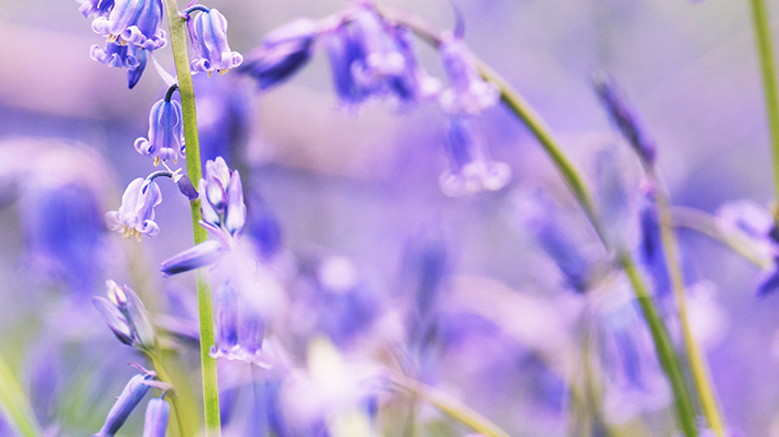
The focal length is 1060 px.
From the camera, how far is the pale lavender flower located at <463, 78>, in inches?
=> About 10.0 inches.
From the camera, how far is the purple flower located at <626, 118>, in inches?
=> About 9.2 inches.
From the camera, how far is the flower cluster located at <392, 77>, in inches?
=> About 10.0 inches.
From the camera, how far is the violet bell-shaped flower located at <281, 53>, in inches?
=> About 9.9 inches.
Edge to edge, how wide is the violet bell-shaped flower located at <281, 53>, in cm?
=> About 1.1 centimeters.
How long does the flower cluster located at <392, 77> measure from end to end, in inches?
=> About 2.6 inches.
